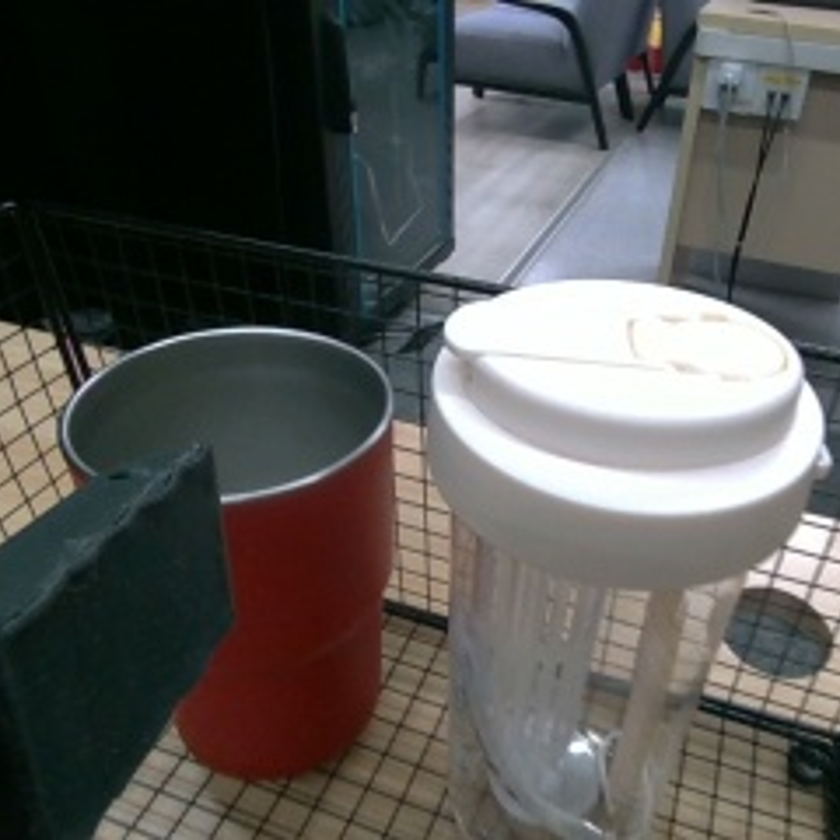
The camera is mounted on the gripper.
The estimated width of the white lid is 0.078 metres.
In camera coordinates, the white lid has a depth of 0.140 metres.
